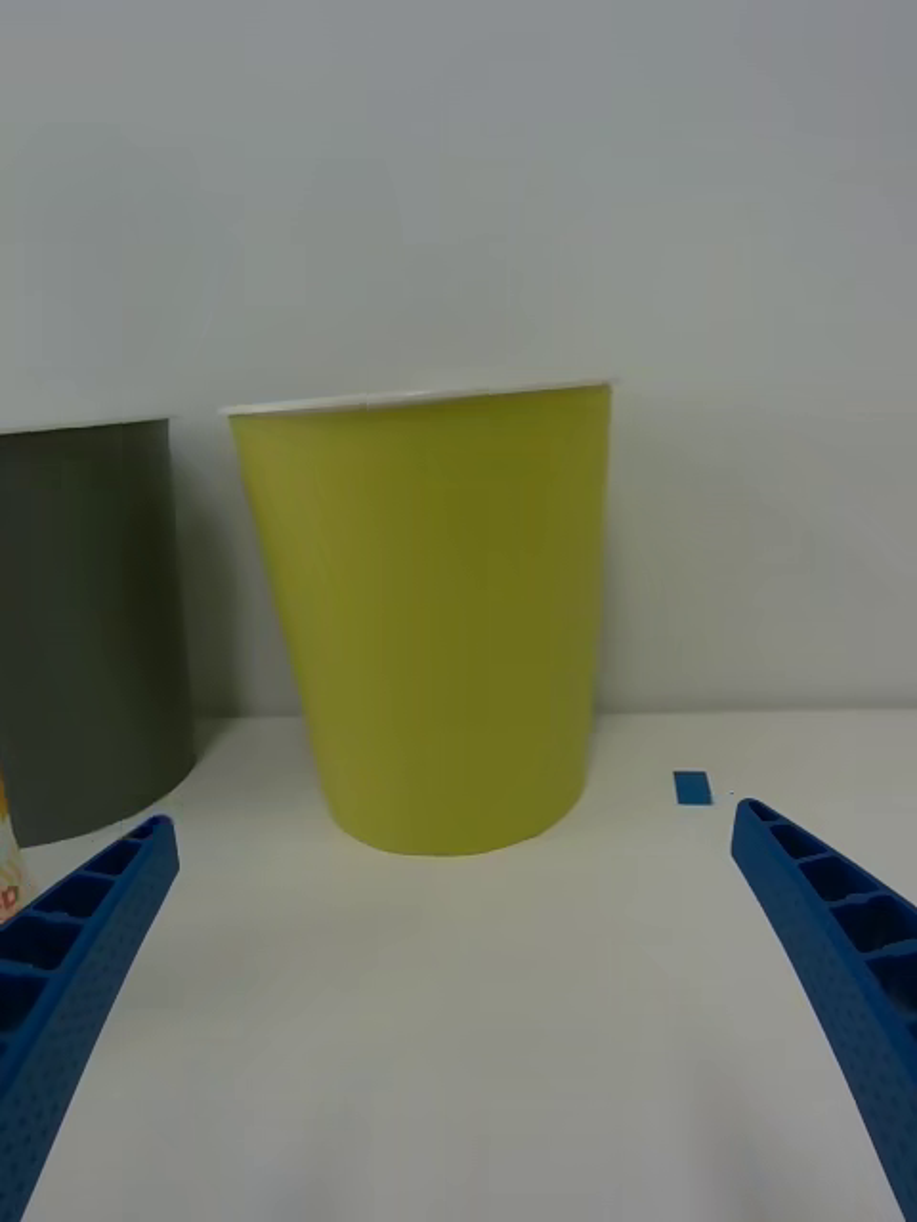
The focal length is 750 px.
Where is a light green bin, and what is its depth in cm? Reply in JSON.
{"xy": [432, 613], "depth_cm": 34.7}
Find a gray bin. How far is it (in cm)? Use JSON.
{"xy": [83, 621], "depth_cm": 41.0}
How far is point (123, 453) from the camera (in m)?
0.407
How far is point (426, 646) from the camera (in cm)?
35.3
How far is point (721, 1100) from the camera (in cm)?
24.7
